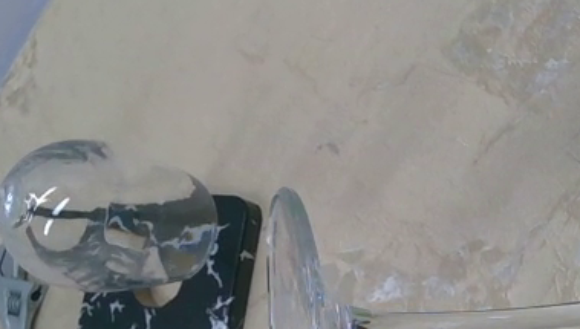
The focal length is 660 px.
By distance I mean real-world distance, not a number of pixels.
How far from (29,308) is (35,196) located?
0.32m

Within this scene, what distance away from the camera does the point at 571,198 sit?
36.4 centimetres

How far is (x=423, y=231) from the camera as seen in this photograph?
15.98 inches

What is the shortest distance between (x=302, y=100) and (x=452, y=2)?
0.407 ft

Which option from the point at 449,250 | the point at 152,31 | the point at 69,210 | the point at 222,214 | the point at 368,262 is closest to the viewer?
the point at 69,210

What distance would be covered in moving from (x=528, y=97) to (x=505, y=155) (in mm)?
39

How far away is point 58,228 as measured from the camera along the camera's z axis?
285 millimetres

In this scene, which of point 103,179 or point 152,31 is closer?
point 103,179

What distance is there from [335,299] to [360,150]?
102 millimetres

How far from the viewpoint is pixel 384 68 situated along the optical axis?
18.02 inches

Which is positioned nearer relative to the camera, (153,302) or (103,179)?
(103,179)

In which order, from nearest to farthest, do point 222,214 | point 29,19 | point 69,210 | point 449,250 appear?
point 69,210, point 449,250, point 222,214, point 29,19

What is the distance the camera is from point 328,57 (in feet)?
1.59

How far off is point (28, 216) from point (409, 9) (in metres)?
0.29

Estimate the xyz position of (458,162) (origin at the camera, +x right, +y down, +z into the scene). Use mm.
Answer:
(106, -1, 408)

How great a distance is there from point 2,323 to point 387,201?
1.162ft

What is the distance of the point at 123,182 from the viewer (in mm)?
303

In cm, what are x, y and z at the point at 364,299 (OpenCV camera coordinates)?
(4.8, 8.6, 41.3)

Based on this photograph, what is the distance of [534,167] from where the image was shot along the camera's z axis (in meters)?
0.38

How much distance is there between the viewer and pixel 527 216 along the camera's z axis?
0.37 m

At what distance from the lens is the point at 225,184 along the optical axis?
0.50 m

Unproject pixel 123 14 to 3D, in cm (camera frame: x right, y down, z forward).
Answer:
(-14.4, -12.9, 61.8)
